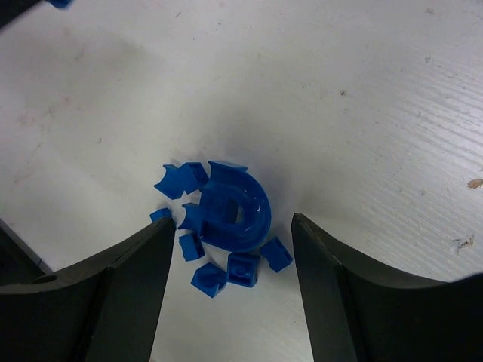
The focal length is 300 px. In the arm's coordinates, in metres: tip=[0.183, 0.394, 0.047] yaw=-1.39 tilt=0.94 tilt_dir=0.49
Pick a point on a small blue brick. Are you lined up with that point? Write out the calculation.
Small blue brick: at (274, 252)
Spot straight below the gripper: (241, 219)
Offset right in the picture ≈ 0.016 m
Offset up in the picture ≈ -0.018 m
Picture right, in the arm's axes = (cos(yaw), sin(yaw)) = (cos(-1.39), sin(-1.39)) = (0.180, -0.984)
Picture up, in the arm's axes = (-sin(yaw), cos(yaw)) = (0.984, 0.180)
Move = offset right * picture right + offset up * picture up = 0.016 * (0.180, -0.984) + (-0.018) * (0.984, 0.180) = (-0.015, -0.019) m
Target = tip + move = (0.183, 0.394) + (-0.015, -0.019) = (0.168, 0.375) m
Length of the move = sqrt((-0.015)^2 + (-0.019)^2) = 0.024 m
Lined up (within 0.02 m)? 0.024 >= 0.02, so no
